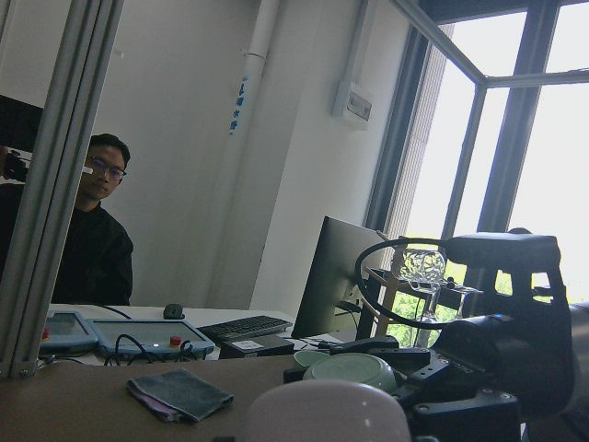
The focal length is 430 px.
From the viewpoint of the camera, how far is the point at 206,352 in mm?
1150

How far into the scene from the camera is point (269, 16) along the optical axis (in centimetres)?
266.6

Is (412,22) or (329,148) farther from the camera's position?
(329,148)

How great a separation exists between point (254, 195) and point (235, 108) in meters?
0.600

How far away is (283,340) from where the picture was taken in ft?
4.176

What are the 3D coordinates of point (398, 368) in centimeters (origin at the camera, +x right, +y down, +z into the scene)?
(6.9, 9.8, 28.8)

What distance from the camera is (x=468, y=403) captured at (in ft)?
0.731

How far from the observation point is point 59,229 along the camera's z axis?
24.10 inches

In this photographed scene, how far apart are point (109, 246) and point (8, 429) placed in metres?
1.295

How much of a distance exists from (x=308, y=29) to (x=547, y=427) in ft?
8.398

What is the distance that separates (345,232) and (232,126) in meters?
1.771

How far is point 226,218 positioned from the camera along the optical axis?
279.3cm

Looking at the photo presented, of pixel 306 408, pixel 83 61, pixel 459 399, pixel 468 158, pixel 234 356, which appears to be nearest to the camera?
pixel 306 408

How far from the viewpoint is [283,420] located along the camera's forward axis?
0.408ft

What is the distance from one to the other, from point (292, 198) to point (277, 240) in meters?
0.278

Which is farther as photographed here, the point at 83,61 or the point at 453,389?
the point at 83,61

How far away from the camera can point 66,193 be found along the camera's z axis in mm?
611

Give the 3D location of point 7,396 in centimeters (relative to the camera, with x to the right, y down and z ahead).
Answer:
(-37.4, 22.5, 55.4)

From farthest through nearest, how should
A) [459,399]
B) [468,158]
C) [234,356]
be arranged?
[468,158] → [234,356] → [459,399]

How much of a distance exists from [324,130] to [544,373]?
254.1 centimetres

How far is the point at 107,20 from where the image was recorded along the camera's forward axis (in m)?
0.622

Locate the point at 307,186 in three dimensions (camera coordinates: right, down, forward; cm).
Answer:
(8.2, -23.7, 273.9)

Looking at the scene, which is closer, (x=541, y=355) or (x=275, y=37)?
(x=541, y=355)
